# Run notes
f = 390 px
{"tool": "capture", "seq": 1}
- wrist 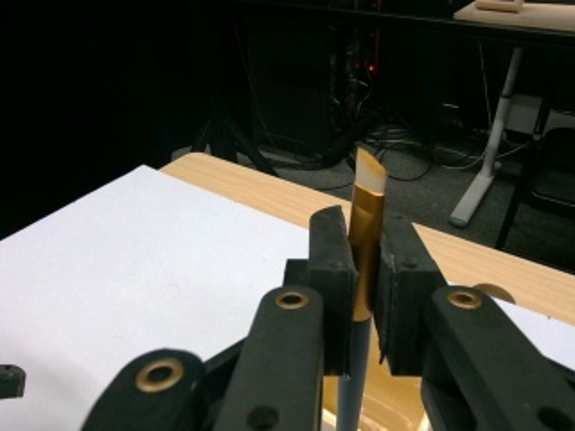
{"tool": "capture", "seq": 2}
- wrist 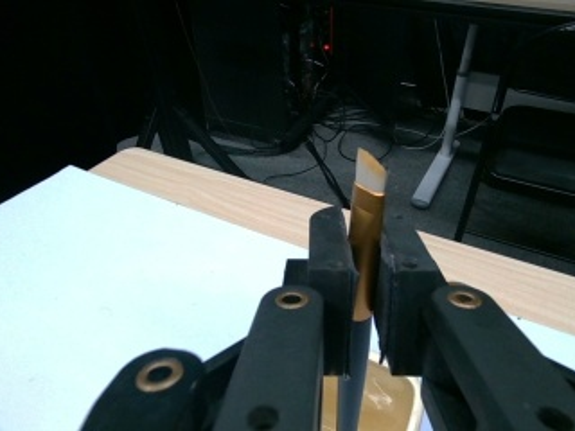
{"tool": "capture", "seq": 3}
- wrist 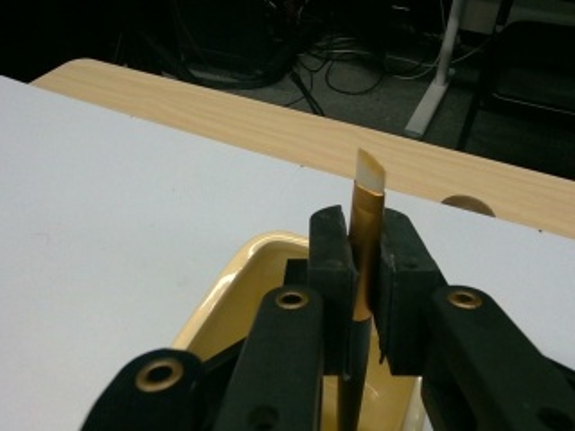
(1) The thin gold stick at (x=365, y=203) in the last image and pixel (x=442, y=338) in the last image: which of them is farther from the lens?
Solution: The thin gold stick at (x=365, y=203) in the last image
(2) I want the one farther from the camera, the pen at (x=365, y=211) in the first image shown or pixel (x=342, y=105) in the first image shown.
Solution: Pixel (x=342, y=105) in the first image shown
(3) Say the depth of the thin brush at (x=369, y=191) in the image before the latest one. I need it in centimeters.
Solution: 8.6 centimetres
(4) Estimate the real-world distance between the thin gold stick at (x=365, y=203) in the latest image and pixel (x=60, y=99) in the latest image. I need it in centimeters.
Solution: 46.9 centimetres
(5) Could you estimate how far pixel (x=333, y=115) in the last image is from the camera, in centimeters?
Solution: 150.0 centimetres
